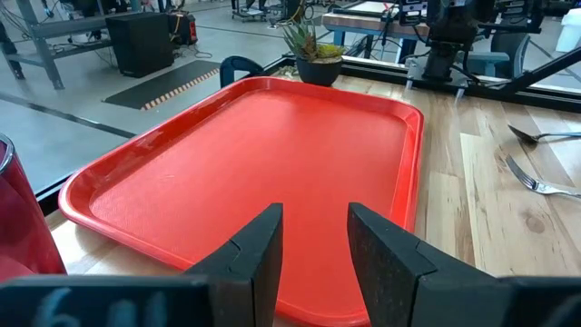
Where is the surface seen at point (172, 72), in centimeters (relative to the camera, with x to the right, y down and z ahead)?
(-139.5, -108.8, 339.0)

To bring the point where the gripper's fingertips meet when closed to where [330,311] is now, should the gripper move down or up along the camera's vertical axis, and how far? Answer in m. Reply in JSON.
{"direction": "down", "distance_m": 0.094}

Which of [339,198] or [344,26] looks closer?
[339,198]

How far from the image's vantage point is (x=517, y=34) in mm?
1631

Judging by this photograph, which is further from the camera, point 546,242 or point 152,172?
point 152,172

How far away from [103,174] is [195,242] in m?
0.158

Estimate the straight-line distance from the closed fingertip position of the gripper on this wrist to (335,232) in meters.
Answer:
0.196

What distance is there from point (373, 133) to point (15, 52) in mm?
3913

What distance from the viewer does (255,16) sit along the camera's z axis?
5596 millimetres

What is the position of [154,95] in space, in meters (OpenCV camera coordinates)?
(-1.308, -0.668, 2.779)

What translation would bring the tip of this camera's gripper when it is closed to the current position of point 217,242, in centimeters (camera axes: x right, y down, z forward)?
(-8.2, 5.4, 17.1)

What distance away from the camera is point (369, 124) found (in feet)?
1.652

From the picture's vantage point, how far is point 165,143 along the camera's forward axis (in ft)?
1.375

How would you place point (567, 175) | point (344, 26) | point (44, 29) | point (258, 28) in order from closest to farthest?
point (567, 175) → point (344, 26) → point (44, 29) → point (258, 28)

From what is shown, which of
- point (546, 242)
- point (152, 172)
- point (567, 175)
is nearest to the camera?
point (546, 242)

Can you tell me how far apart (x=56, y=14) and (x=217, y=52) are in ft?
5.806

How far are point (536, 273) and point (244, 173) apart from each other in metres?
0.317

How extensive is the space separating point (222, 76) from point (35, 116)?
253.0cm

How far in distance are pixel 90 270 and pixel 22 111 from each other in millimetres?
3023

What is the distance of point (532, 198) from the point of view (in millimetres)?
357

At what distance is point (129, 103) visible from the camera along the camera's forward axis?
2.635 metres

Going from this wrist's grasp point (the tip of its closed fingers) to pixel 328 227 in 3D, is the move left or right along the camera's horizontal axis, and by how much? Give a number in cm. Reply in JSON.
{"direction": "right", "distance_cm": 2.6}

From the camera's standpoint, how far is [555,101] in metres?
0.594

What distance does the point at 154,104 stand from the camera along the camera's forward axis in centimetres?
263.8

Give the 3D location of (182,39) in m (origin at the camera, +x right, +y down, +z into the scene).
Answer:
(-1.578, -1.824, 4.209)

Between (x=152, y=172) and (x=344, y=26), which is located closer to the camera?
(x=152, y=172)

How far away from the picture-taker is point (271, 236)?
7.8 centimetres
